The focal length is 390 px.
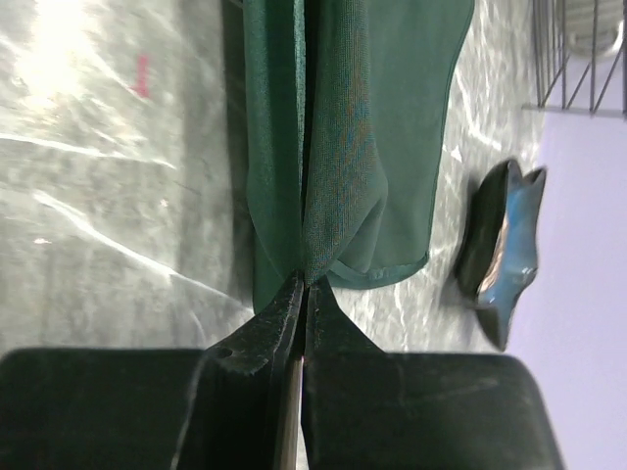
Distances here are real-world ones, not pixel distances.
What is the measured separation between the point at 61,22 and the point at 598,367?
64.1 cm

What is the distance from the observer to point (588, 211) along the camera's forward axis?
53.4 cm

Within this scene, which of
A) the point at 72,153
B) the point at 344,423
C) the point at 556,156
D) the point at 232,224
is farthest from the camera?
the point at 556,156

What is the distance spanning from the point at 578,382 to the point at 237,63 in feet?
1.932

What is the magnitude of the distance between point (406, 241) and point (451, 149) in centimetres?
11.0

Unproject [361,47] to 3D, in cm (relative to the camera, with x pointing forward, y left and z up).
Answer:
(12.8, -1.4, 6.2)

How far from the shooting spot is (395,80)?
258mm

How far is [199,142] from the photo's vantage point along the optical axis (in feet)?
0.534

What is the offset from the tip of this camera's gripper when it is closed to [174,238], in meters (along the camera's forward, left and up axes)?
(0.012, 0.056, 0.016)

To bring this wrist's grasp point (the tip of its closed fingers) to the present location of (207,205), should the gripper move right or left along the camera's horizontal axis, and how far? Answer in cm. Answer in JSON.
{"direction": "left", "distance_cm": 4.5}

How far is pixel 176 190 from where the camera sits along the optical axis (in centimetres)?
15.8

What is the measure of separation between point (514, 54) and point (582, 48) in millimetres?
88

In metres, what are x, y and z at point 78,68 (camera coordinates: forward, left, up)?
(0.126, 0.080, 0.055)

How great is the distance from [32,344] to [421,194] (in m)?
0.258

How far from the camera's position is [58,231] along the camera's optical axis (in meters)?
0.129

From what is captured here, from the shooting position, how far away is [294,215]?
145 millimetres

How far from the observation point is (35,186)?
0.122m

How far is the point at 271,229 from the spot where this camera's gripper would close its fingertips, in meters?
0.025

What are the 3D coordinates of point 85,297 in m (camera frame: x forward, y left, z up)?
(0.138, 0.085, -0.023)

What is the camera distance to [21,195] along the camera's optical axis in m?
0.120

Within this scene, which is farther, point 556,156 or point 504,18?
point 556,156

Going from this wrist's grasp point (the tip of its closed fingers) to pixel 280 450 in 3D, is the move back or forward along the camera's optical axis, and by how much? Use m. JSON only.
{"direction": "back", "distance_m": 0.076}

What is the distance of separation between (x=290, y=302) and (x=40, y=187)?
0.090 meters

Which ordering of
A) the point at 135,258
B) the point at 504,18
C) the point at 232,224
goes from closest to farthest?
the point at 135,258
the point at 232,224
the point at 504,18

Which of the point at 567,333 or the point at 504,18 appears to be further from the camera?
the point at 567,333

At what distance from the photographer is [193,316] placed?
17.3cm
